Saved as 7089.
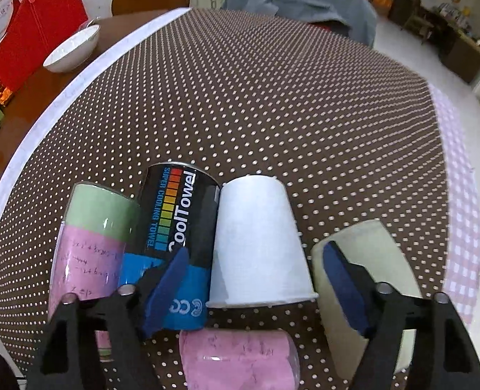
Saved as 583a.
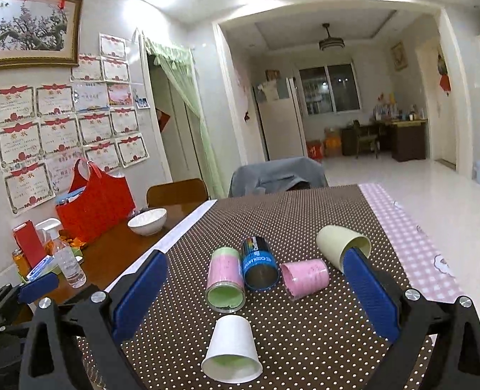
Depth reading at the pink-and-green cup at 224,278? Around 13.8 inches
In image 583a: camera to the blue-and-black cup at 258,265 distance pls Around 14.9 inches
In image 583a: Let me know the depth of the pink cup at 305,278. Around 12.7 inches
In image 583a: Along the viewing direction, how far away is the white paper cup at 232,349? Around 8.3 inches
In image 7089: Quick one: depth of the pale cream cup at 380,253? Around 4.7 inches
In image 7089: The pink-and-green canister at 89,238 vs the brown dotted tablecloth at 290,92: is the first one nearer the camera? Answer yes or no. Yes
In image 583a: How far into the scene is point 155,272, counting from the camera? Around 3.9 inches
